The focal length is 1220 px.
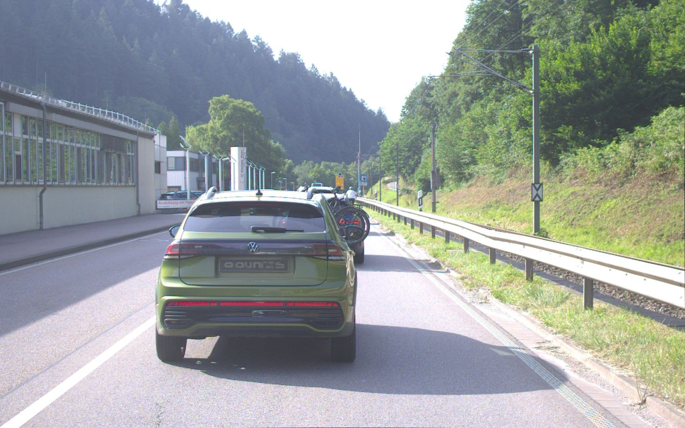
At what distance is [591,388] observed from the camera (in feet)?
31.5

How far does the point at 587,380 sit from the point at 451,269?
539 inches

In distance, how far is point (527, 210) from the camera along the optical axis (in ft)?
226

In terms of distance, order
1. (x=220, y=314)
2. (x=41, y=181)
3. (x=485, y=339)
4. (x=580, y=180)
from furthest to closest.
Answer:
1. (x=580, y=180)
2. (x=41, y=181)
3. (x=485, y=339)
4. (x=220, y=314)

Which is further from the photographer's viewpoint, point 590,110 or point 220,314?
point 590,110

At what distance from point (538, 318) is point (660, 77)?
204 feet

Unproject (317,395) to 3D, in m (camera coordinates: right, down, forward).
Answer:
(-0.17, 1.39, 9.19)

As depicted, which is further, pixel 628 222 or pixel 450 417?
pixel 628 222

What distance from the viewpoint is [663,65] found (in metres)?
74.0

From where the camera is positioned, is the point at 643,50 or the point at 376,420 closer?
the point at 376,420

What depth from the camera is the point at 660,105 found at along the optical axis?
7232cm

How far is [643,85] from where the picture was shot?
7166 cm

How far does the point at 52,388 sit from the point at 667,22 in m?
71.4

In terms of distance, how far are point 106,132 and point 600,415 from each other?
42530 mm

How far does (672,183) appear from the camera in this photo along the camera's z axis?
51.2 metres

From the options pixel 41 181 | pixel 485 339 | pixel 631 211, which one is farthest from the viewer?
pixel 631 211

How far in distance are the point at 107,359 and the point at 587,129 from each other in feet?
211

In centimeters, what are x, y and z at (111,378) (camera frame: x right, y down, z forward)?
(-183, 135, 981)

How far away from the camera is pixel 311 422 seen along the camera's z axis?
818 centimetres

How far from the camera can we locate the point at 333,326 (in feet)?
31.2

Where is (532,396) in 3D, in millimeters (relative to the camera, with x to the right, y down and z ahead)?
(1454, 1396, 9221)

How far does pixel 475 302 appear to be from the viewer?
666 inches

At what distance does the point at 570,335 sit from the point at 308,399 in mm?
4002
